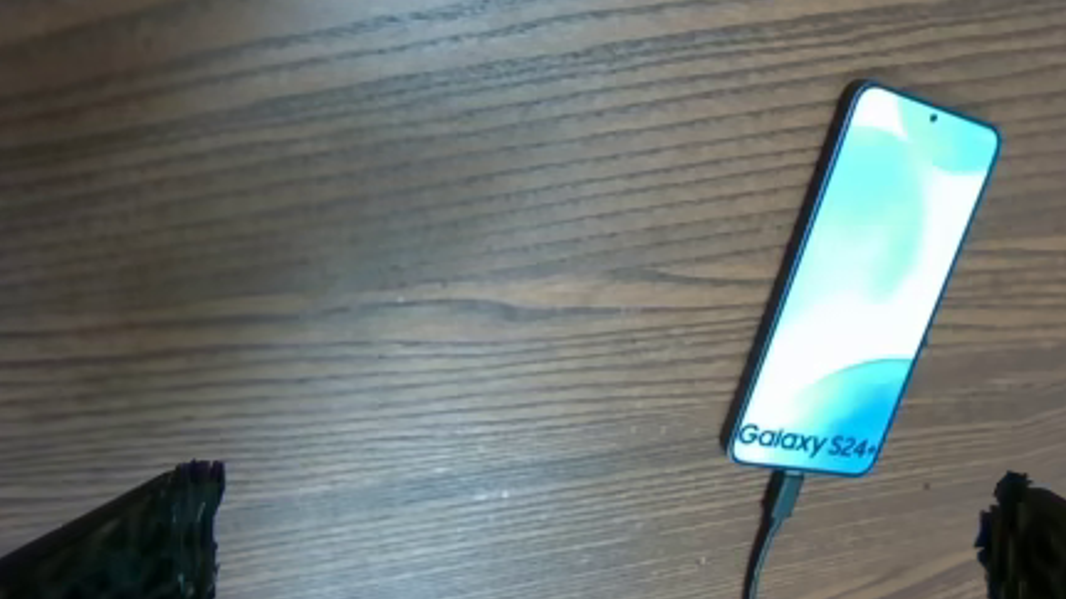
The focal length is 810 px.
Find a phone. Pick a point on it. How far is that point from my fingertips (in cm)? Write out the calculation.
Where the fingertips would meet: pixel (609, 522), depth ≈ 9.5 cm
Phone: pixel (908, 152), depth ≈ 30.8 cm
Ahead = object depth - fingertip depth = 30.8 - 9.5 = 21.3 cm
Right of the fingertips ≈ 11.2 cm
Down from the fingertips ≈ -6.6 cm
Total distance = √(ahead² + right² + down²) = √(21.3² + 11.2² + (-6.6)²) = 25.0 cm
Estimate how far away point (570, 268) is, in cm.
28.2
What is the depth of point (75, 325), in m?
0.233
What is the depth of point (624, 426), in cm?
30.8
